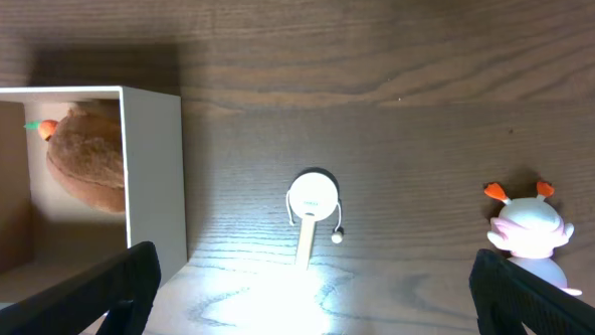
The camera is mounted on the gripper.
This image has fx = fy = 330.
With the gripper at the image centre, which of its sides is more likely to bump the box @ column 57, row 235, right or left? left
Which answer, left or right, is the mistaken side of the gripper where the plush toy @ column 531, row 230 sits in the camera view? left
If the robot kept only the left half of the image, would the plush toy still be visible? no
